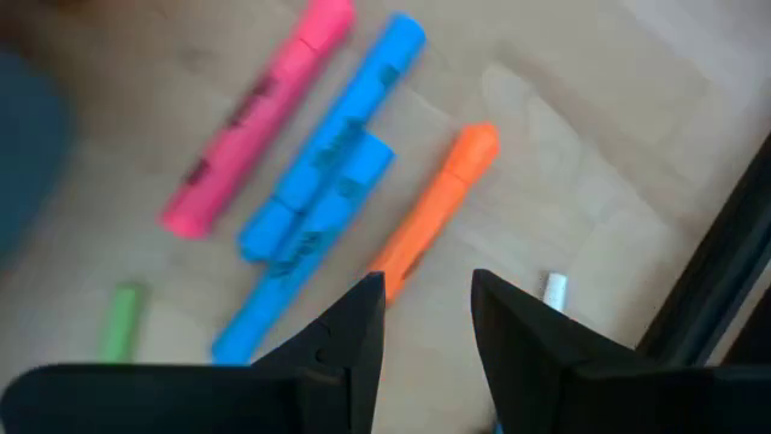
The orange marker near x=436, y=206 is not as close as the pink marker near x=257, y=111 to which side edge of the photo, left or right?
Left
Scanning upward from the bottom edge of the image, which of the pink marker near x=257, y=111 or the orange marker near x=436, y=206 do you hit last?
The pink marker
